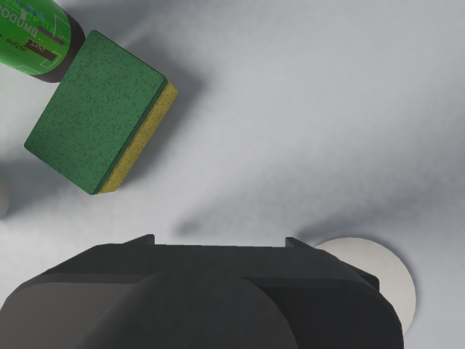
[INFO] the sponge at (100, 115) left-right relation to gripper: left
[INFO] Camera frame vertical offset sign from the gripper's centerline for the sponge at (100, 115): up
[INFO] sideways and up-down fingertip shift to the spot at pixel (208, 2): left 10 mm / up 200 mm
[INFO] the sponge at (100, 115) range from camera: 140 mm
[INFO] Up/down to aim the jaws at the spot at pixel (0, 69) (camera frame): up
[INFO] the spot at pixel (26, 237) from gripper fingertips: 184 mm
